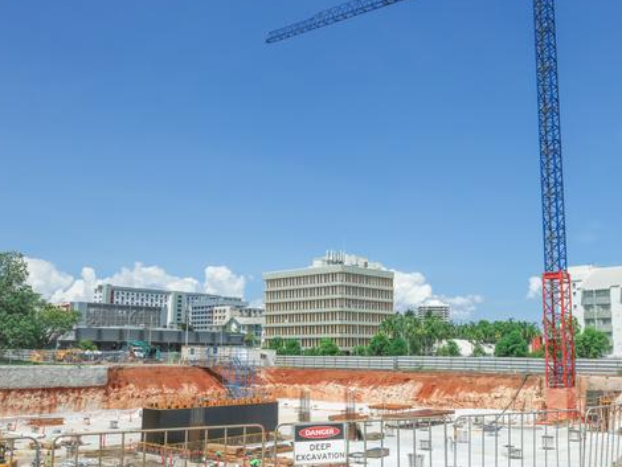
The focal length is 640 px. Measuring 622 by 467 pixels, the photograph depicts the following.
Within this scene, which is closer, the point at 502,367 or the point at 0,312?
the point at 502,367

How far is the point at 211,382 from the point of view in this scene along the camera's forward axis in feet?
187

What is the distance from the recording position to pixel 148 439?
96.4ft

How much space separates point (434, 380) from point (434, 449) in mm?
25264

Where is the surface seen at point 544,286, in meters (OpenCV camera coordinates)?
(17.59, 4.00, 47.22)

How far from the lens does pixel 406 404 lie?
50.3 meters

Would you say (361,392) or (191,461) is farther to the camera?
(361,392)

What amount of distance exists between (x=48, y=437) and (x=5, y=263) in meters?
38.1

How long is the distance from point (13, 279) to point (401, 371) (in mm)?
40025

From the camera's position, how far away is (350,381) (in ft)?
187

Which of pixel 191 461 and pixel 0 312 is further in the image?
pixel 0 312

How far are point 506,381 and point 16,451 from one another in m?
33.2

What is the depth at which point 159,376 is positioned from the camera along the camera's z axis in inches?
2186

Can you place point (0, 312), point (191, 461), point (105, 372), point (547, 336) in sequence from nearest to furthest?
point (191, 461), point (547, 336), point (105, 372), point (0, 312)

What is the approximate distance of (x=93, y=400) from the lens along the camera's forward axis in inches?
2021

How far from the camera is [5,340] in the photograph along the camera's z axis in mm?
63985

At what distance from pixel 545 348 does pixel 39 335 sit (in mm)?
51950

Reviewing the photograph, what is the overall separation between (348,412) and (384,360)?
720 inches

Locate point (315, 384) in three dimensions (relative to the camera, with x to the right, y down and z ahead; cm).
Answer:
(49, 1390, 5932)

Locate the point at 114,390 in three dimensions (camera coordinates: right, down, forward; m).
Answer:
(-15.71, 12.65, 52.84)

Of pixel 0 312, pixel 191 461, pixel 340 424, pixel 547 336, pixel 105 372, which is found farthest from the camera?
pixel 0 312

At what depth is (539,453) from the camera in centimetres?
2396

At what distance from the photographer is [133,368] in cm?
5495
